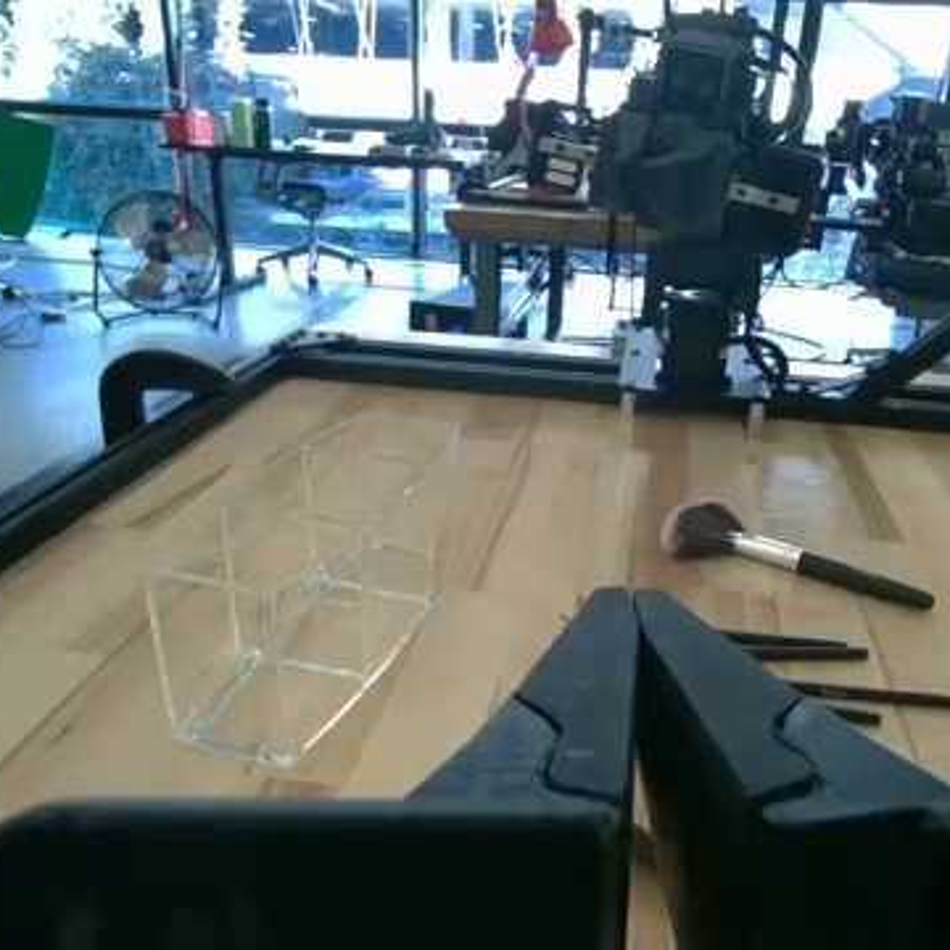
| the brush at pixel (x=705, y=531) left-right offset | Right: 75mm |
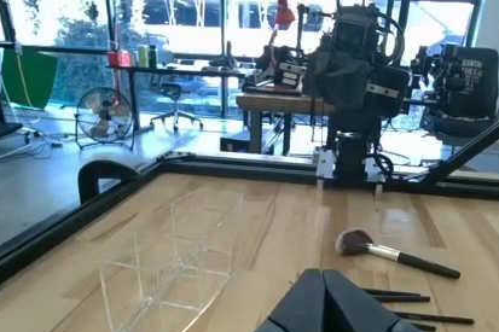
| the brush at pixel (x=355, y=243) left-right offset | Right: 75mm |
